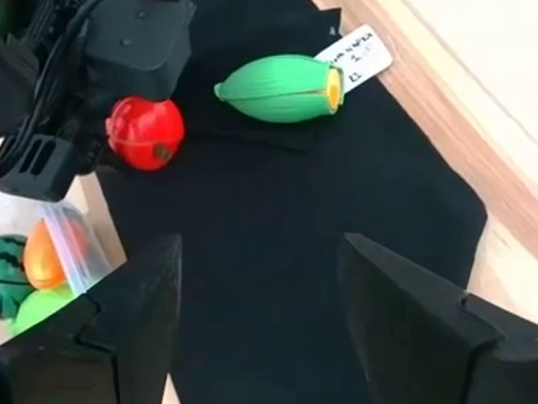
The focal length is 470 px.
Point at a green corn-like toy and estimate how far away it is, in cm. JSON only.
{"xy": [278, 87], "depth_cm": 31.6}
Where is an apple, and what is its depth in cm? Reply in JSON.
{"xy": [144, 132], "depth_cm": 33.9}
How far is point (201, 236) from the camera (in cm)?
33.6
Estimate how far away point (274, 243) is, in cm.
31.6
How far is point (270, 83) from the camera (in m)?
0.32
